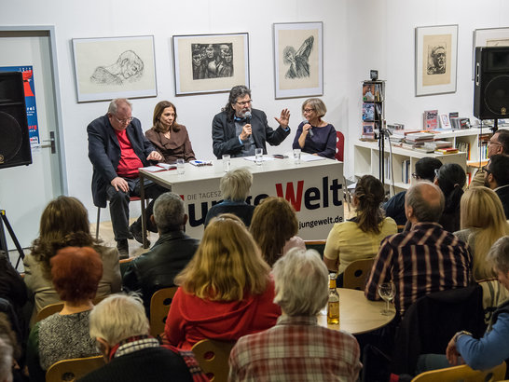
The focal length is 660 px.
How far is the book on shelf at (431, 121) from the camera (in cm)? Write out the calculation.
Opposite edges: (430, 110), (430, 129)
Real span ≈ 28.1 cm
Apparent span = 129 − 110 = 19 px
Distance from the camera = focal length × real span ÷ apparent span = 660 × 28.1 ÷ 19 = 976.1 cm
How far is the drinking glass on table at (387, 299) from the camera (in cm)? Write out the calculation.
Opposite edges: (386, 283), (386, 315)
Real span ≈ 16.0 cm
Apparent span = 315 − 283 = 32 px
Distance from the camera = focal length × real span ÷ apparent span = 660 × 16.0 ÷ 32 = 330.0 cm
